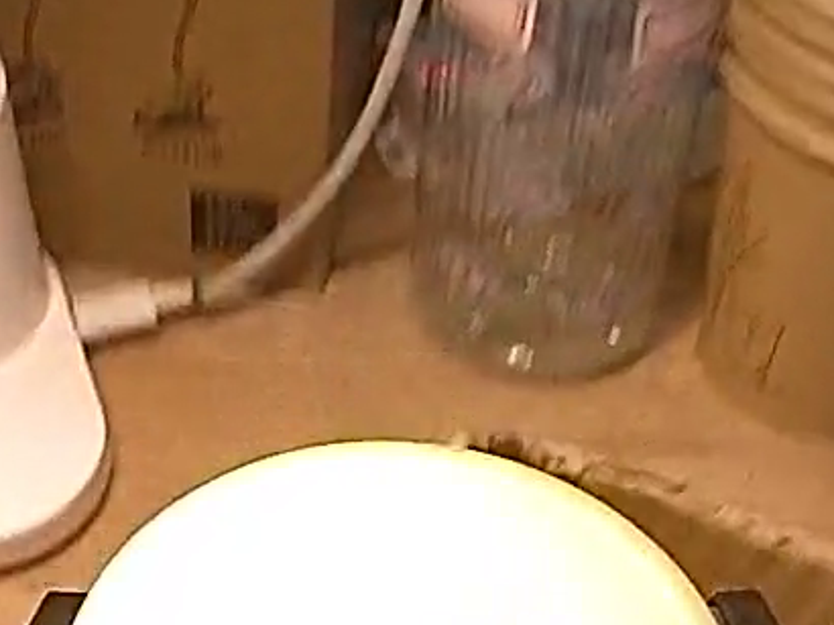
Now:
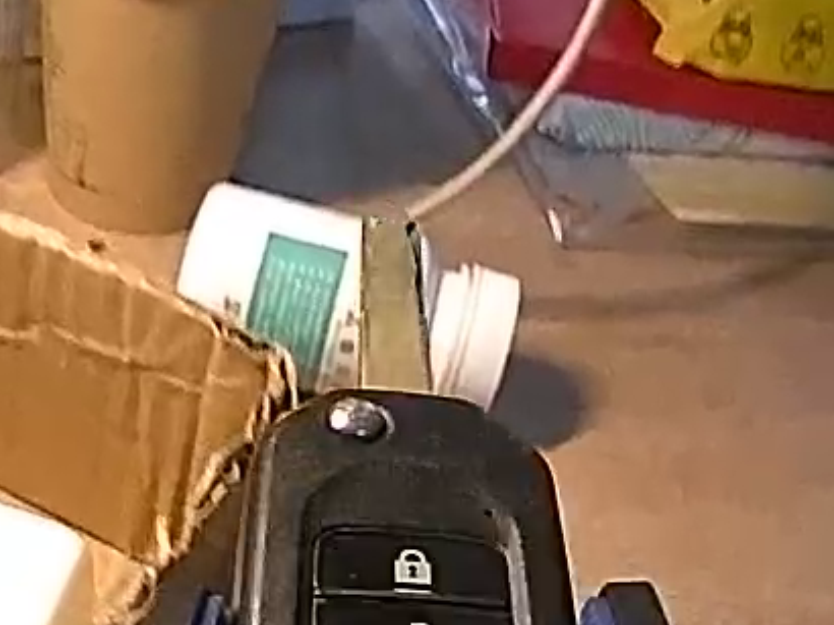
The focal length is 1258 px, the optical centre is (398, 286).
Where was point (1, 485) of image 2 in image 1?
out of view
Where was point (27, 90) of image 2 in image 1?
[684, 264]
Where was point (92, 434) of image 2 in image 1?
out of view
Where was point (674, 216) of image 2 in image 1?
out of view
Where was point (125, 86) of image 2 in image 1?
out of view
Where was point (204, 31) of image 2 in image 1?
out of view
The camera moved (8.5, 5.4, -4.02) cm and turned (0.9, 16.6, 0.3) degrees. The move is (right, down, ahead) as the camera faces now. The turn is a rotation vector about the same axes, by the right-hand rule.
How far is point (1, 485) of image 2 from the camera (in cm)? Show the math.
Same point in image 1: out of view, so can't triangulate
Depth by eye ≈ 25.0 cm
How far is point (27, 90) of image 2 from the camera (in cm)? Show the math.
Same point in image 1: (684, 264)
Lens distortion: too large to triangulate
Depth by eye ≈ 33.7 cm
